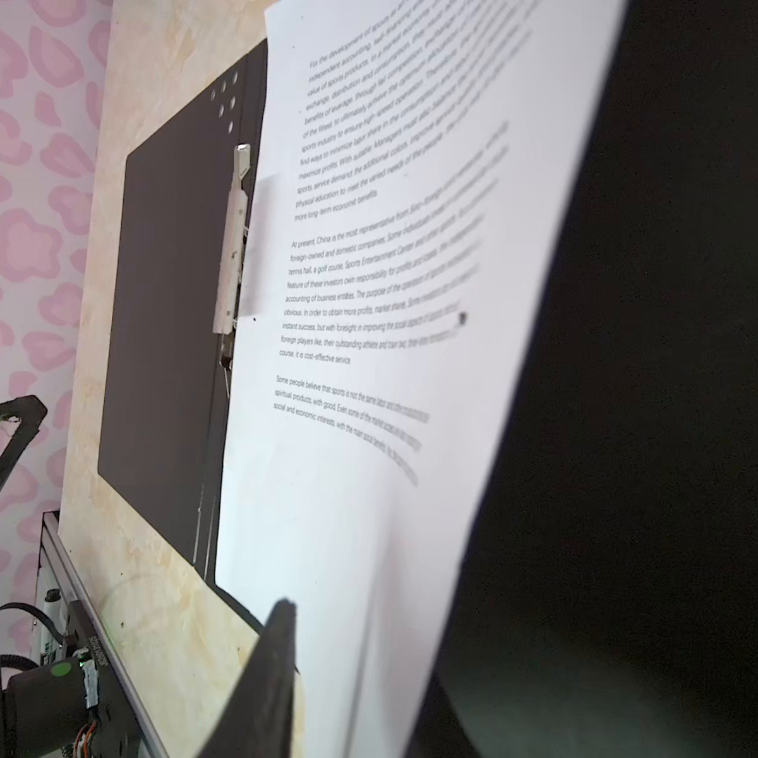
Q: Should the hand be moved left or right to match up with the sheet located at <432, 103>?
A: right
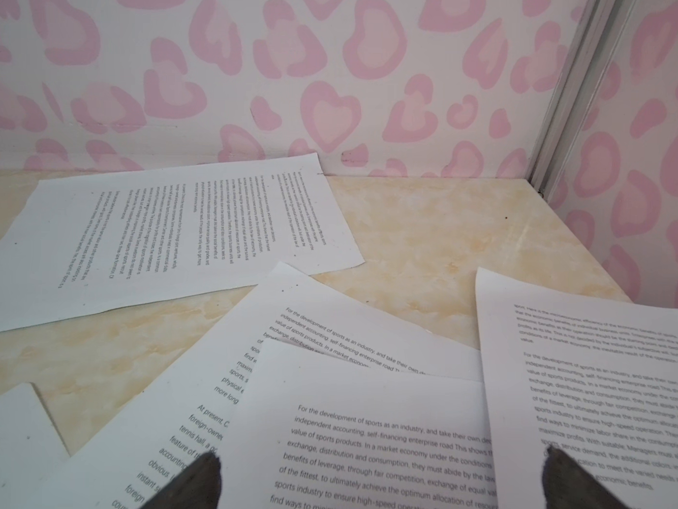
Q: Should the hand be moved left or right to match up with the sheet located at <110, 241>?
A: left
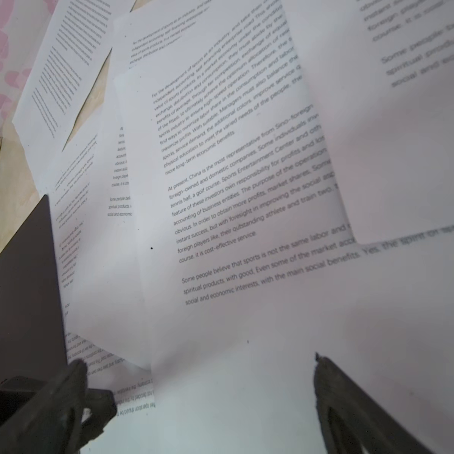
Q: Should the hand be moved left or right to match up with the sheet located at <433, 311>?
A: right
